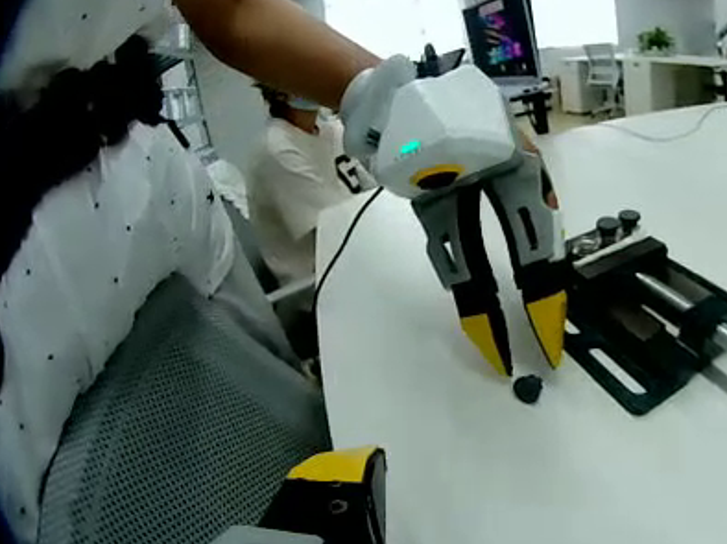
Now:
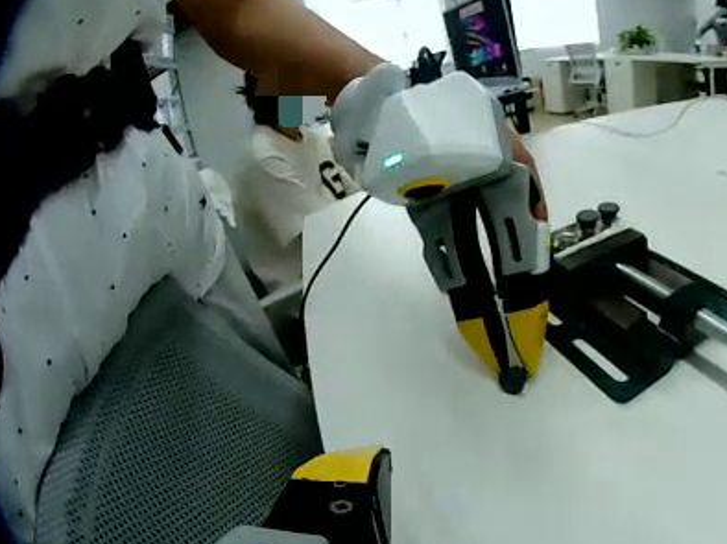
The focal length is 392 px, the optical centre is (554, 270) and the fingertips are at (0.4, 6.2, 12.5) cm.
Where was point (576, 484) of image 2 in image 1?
[587, 495]
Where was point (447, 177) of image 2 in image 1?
[461, 165]
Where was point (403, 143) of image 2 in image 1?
[418, 129]
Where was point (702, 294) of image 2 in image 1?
[721, 307]
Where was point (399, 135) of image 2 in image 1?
[414, 121]
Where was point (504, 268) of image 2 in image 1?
[521, 258]
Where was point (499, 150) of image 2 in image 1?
[511, 139]
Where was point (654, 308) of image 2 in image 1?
[673, 320]
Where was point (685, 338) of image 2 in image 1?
[703, 351]
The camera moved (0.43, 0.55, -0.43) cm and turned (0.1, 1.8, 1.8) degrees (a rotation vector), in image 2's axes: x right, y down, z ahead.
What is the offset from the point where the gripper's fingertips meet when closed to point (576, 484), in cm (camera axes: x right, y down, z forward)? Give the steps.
Same point in image 1: (587, 495)
Lens distortion: too large to triangulate
Depth ≈ 18.9 cm
Right of the camera ≈ 1.2 cm
Down from the camera ≈ 11.5 cm
Offset = (right, down, depth) - fingertips = (1.2, 11.5, 18.9) - (0.4, 6.2, 12.5) = (0.8, 5.3, 6.4) cm
Would the fingertips close on that exact spot? no
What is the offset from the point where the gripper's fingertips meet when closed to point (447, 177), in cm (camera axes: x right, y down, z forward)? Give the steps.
Same point in image 1: (461, 165)
Lens distortion: small
Corrected for the turn = (461, 165) rotated by (-0.1, -1.8, -1.8) degrees = (445, 168)
Parallax in y = 168 - 177 = -9 px, too small to triangulate
Depth ≈ 18.7 cm
Right of the camera ≈ -5.3 cm
Down from the camera ≈ -4.6 cm
Offset = (right, down, depth) - fingertips = (-5.3, -4.6, 18.7) - (0.4, 6.2, 12.5) = (-5.7, -10.8, 6.2) cm
Would the fingertips close on that exact spot? no
